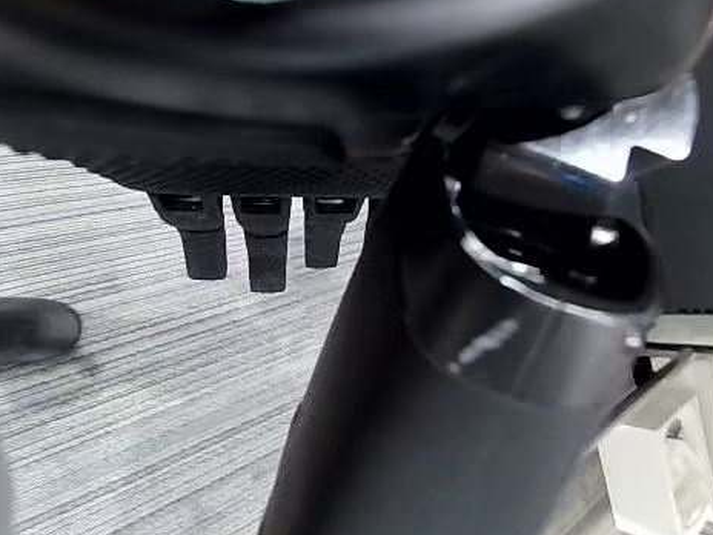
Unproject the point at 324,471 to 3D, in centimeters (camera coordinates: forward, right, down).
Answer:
(8.9, -0.6, 3.8)

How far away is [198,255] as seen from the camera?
0.516ft

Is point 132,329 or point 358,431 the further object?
point 132,329

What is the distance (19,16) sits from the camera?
47 millimetres

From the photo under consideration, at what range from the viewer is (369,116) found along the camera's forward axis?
0.061m

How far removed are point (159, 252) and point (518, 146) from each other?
614 mm

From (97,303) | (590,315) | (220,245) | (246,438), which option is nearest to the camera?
(590,315)

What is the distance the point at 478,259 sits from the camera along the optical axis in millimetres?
65

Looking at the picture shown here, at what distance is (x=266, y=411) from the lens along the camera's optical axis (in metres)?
0.679

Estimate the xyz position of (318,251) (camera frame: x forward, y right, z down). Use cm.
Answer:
(17.0, -1.4, -0.6)

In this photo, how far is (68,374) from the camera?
1.773 feet

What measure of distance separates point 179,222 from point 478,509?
10.0 centimetres

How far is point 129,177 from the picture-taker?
0.084m

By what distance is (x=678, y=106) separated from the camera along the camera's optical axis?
0.212 feet

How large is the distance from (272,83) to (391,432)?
0.187ft

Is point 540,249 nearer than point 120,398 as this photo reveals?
Yes

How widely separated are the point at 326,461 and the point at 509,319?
0.151ft

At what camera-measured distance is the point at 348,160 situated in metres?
0.076

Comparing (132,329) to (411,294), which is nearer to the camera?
(411,294)

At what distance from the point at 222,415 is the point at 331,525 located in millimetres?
603

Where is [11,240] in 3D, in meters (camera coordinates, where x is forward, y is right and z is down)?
(0.522, -0.398, -0.031)

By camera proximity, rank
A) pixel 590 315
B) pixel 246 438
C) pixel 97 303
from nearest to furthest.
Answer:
1. pixel 590 315
2. pixel 97 303
3. pixel 246 438

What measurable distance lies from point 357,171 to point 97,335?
0.582 m
